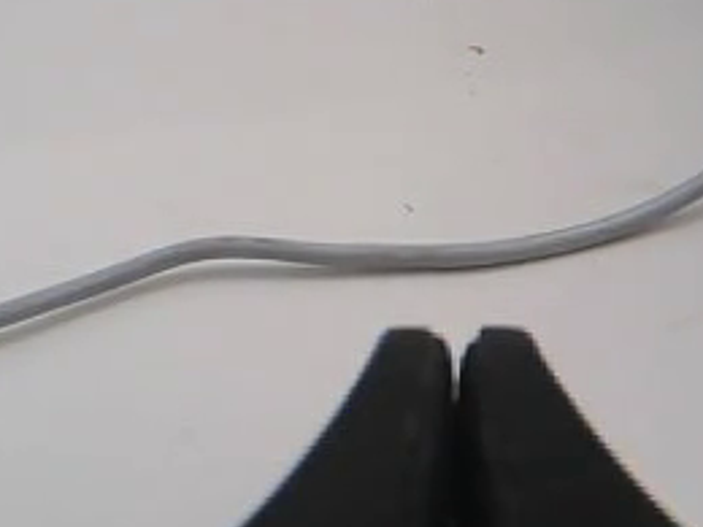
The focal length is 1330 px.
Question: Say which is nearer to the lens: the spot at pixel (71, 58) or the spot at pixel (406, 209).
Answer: spot at pixel (406, 209)

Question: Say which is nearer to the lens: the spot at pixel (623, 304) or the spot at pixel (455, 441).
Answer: spot at pixel (455, 441)

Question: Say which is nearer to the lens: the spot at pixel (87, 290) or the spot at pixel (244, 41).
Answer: spot at pixel (87, 290)

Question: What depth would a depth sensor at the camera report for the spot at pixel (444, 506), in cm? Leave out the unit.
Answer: 10

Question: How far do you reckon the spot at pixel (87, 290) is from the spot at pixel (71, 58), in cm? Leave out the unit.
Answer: 15

